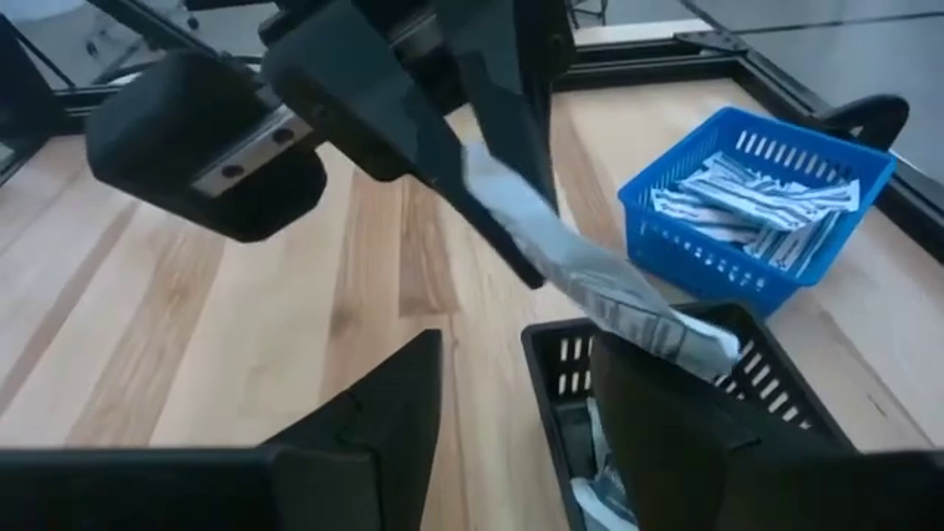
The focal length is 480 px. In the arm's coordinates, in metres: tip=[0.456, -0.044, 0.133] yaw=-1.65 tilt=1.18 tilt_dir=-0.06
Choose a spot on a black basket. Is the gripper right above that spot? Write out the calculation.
Black basket: pixel (767, 387)
Spot straight below the gripper: (519, 348)
Error right in the image ≈ 0.116 m
Error up in the image ≈ 0.052 m, ignoring height (the point only appears below the landing spot because of the viewpoint)
Image right, in the arm's axes = (cos(yaw), sin(yaw)) = (cos(-1.65), sin(-1.65)) = (-0.079, -0.997)
Image up, in the arm's axes = (-sin(yaw), cos(yaw)) = (0.997, -0.079)
Move = error right × image right + error up × image up = 0.116 × (-0.079, -0.997) + 0.052 × (0.997, -0.079) = (0.043, -0.120) m
Goal = tip + move = (0.456, -0.044) + (0.043, -0.120) = (0.499, -0.164) m
Distance to move = √(0.043² + (-0.120)²) = 0.127 m
Lined up (within 0.02 m)? 0.127 ≥ 0.02, so no
